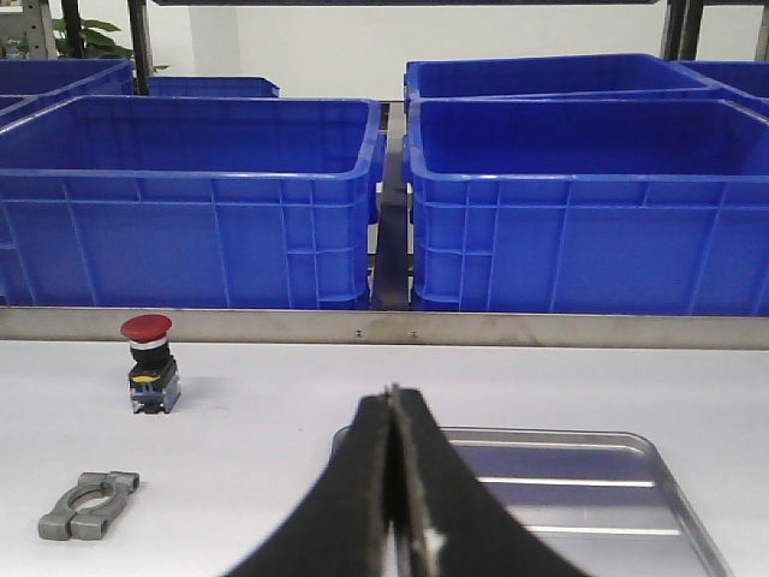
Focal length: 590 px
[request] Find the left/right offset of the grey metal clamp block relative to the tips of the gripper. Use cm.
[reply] Left 18.1 centimetres
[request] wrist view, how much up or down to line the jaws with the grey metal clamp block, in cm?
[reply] Down 19.5 centimetres
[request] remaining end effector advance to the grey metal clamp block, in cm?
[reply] 18.5 centimetres
